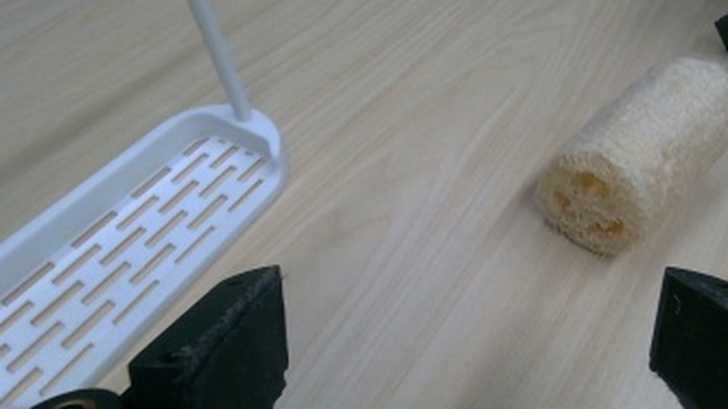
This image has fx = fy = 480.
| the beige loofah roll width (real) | 44 millimetres. |
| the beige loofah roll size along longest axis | 93 millimetres. |
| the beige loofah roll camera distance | 174 millimetres. |
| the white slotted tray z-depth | 189 millimetres. |
